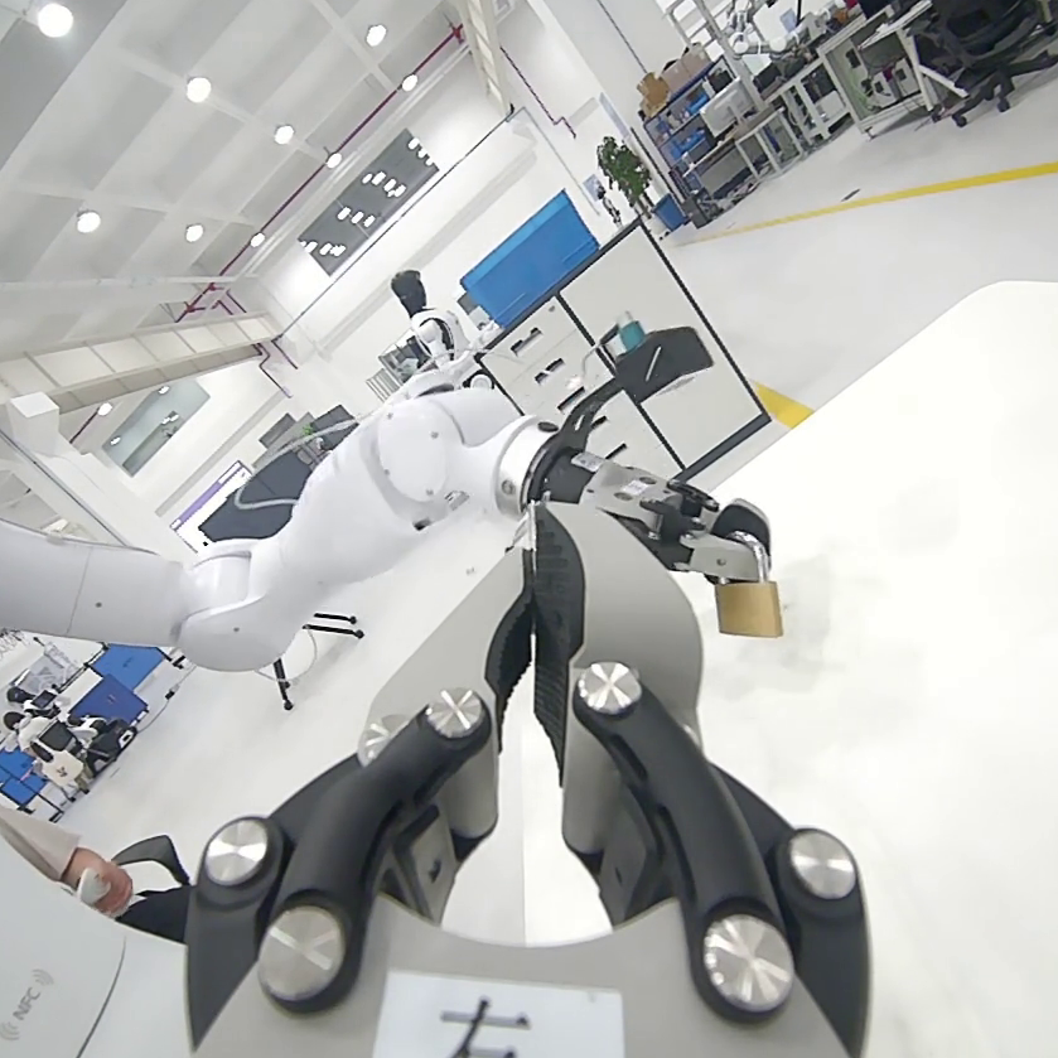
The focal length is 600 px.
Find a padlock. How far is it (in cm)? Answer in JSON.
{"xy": [750, 609], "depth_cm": 39.5}
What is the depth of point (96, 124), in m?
3.80
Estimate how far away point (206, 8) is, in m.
3.65
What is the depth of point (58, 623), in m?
0.51
